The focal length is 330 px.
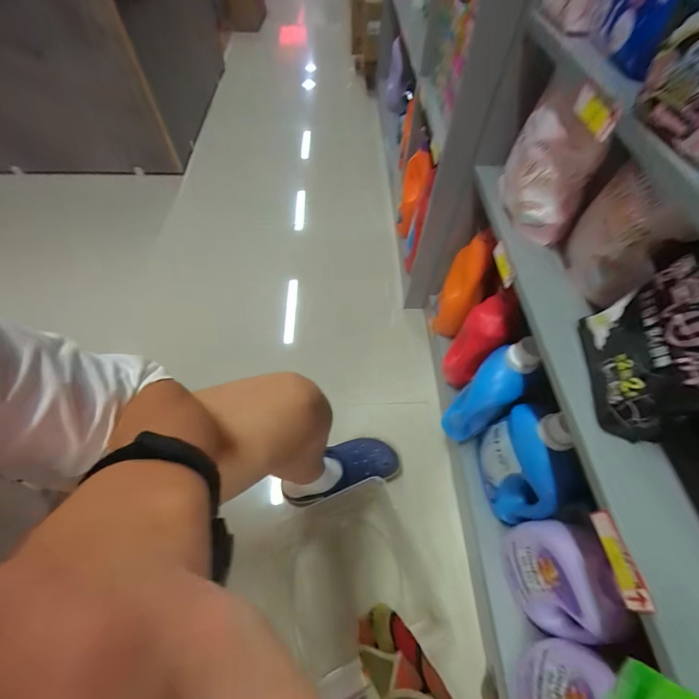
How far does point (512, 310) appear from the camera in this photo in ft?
2.210

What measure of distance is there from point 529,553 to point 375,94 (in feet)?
7.600

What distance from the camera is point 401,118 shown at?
4.841 feet

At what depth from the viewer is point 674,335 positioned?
341 millimetres

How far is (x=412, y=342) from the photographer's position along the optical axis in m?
1.114

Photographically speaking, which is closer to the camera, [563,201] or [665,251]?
[665,251]

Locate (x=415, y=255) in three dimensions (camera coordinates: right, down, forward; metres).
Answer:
(0.198, -0.282, 1.007)

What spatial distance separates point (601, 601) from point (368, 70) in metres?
2.745

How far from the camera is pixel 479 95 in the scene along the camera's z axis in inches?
25.86

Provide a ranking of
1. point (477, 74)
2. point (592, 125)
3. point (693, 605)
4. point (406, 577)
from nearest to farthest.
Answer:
point (592, 125)
point (693, 605)
point (477, 74)
point (406, 577)

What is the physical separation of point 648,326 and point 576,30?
1.371 ft

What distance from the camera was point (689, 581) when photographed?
1.449 ft

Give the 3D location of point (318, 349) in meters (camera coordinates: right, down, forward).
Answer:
(-0.120, 0.001, 1.279)

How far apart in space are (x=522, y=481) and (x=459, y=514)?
0.676 feet

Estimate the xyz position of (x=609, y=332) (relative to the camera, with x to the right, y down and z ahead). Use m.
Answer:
(0.322, -0.021, 0.415)

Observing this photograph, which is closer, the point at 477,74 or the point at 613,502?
the point at 613,502

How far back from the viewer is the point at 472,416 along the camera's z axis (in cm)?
71.7

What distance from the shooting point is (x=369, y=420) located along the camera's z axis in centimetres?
95.5

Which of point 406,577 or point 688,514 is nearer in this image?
point 688,514

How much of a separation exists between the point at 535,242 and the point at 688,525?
0.466 m

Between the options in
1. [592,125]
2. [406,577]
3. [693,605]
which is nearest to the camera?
[592,125]

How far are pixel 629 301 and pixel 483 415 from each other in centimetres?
36.7

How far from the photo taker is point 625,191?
0.456 metres
